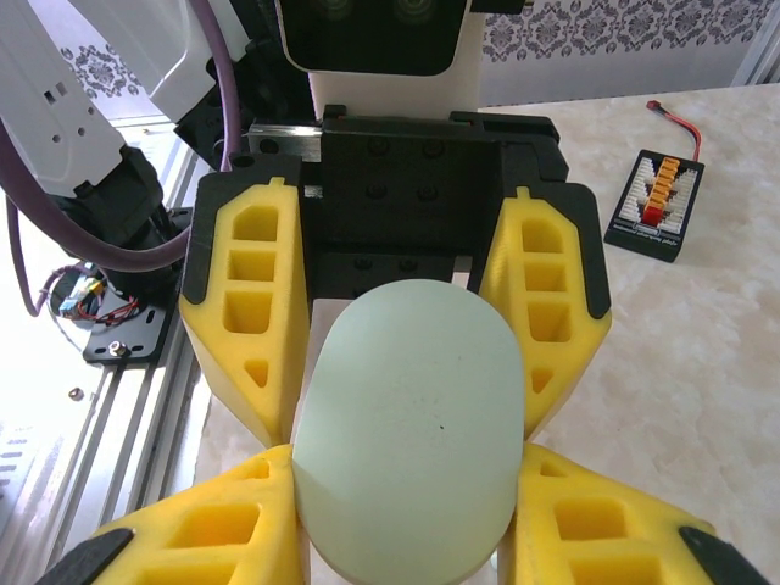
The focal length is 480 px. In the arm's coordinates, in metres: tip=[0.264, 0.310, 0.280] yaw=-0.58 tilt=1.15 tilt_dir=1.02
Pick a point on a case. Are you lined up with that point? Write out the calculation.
Case: pixel (408, 427)
Where the gripper would land, going straight down: (393, 478)
Gap right in the picture ≈ 0.004 m
Gap up in the picture ≈ 0.003 m
Picture right, in the arm's axes = (cos(yaw), sin(yaw)) = (cos(-0.58), sin(-0.58)) = (0.836, -0.548)
Picture up, in the arm's axes = (-sin(yaw), cos(yaw)) = (0.548, 0.836)
Move = gap right × picture right + gap up × picture up = 0.004 × (0.836, -0.548) + 0.003 × (0.548, 0.836) = (0.005, 0.000) m
Target = tip + move = (0.264, 0.310) + (0.005, 0.000) = (0.269, 0.310) m
Length of the move = √(0.005² + 0.000²) = 0.005 m
Lined up (within 0.02 m)? 0.005 < 0.02, so yes
